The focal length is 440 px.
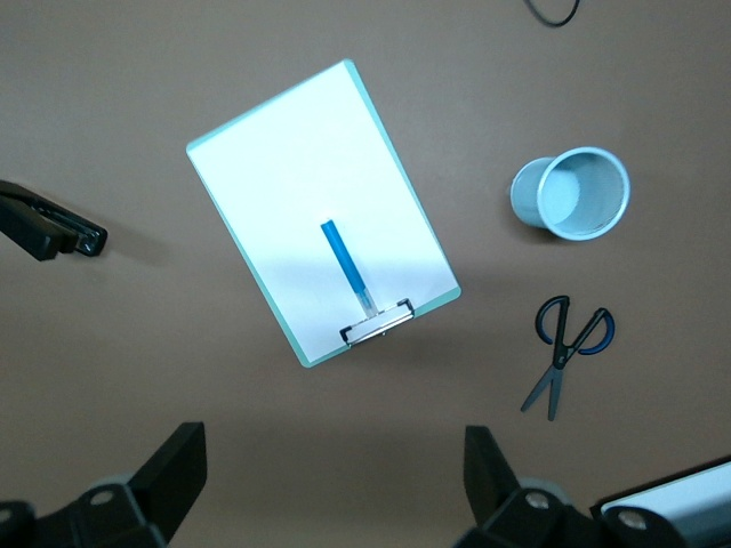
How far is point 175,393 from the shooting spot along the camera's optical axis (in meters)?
0.58

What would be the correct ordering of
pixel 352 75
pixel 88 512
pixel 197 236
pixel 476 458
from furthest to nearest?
pixel 197 236 → pixel 352 75 → pixel 476 458 → pixel 88 512

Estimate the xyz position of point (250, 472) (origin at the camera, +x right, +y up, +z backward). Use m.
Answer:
(-0.158, -0.264, -0.592)

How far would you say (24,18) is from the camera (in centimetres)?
50.6

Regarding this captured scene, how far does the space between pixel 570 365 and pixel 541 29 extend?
402 millimetres

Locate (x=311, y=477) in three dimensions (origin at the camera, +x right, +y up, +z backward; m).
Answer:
(-0.076, -0.271, -0.591)

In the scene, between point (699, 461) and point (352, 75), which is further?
point (699, 461)

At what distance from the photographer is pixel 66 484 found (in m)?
0.60

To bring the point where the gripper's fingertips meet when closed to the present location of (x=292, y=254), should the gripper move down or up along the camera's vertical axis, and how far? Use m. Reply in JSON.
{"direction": "up", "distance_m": 0.087}

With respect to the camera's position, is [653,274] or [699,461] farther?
[699,461]

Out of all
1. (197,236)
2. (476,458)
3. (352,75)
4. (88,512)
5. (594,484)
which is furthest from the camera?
(594,484)

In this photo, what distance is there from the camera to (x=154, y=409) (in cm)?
58.2

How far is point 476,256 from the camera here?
538 millimetres

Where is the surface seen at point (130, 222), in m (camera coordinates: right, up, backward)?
(-0.293, 0.067, -0.542)

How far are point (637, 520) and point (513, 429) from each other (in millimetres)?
515

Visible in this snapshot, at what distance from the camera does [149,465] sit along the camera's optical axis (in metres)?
0.12

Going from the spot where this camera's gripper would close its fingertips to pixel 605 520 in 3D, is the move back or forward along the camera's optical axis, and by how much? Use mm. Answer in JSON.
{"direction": "back", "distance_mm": 65}

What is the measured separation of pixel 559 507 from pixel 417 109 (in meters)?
0.48

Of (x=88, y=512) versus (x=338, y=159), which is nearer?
(x=88, y=512)

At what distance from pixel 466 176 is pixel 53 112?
498 millimetres

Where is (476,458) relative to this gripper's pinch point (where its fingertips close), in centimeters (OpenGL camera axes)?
(4.3, 0.6, 3.3)

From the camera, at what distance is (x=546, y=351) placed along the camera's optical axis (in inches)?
21.79

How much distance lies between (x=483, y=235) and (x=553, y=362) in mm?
184

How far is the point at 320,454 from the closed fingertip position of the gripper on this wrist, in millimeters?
461

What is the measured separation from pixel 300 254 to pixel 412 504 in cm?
36.7

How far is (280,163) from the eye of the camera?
52.4cm

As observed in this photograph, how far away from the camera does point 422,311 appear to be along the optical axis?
21.60 inches
